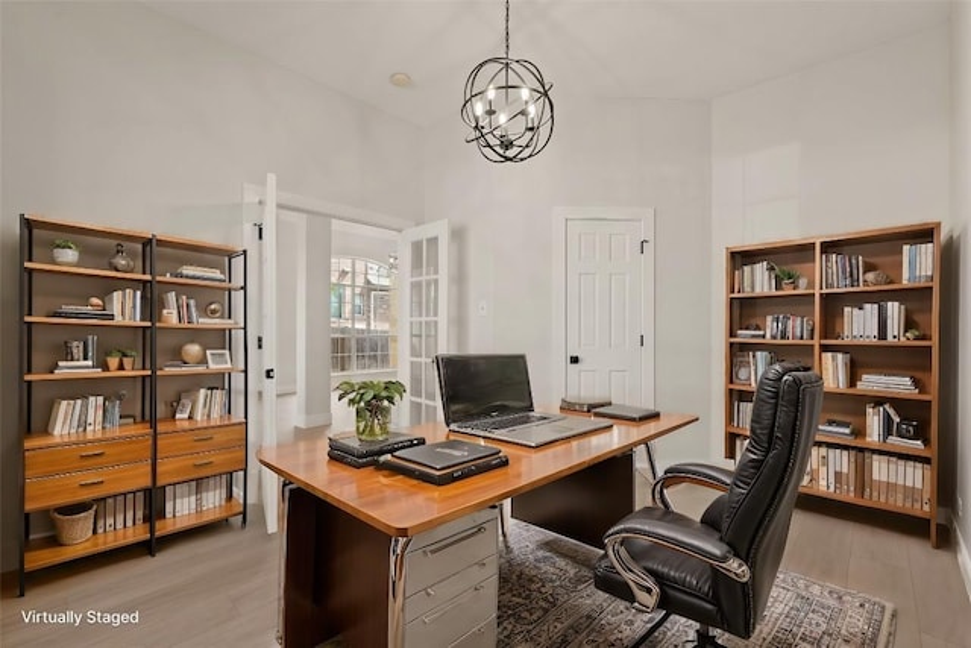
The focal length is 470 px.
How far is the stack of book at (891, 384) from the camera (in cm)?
296.7
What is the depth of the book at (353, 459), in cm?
161.0
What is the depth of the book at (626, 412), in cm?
242.0
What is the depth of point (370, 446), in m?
1.681
